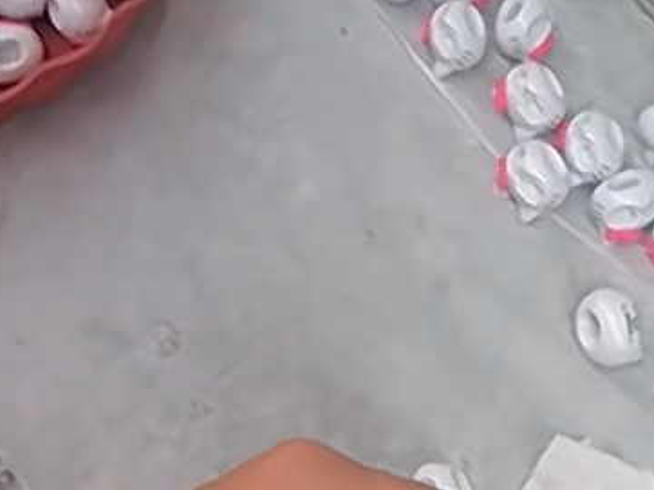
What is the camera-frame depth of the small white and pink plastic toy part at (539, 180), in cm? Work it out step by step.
Opposite edges: (511, 147), (557, 209)
Physical size parallel to the image plane ≈ 2.8 cm
Size in the image = sqrt((557 - 511)^2 + (209 - 147)^2) = 77 px
Focal length ≈ 1030 px
Depth = focal length * physical size / size in the image = 1030 * 2.8 / 77 = 37.5 cm
